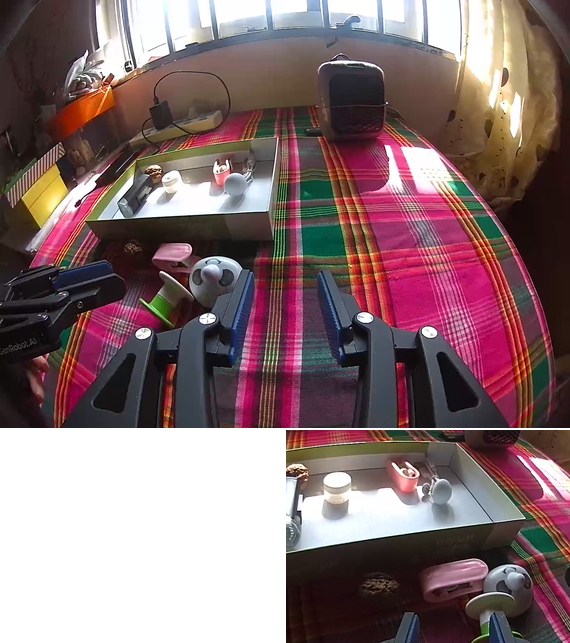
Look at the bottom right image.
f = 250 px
Operator: The pink case seen at 453,578 — real length?
Robot: Probably 0.047 m.
Operator: What distance separates the open grey box seen at 372,559 from the walnut seen at 295,470?
Robot: Roughly 0.128 m.
Operator: Would you mind estimating how wide the pink case seen at 453,578 is?
Robot: About 0.025 m.
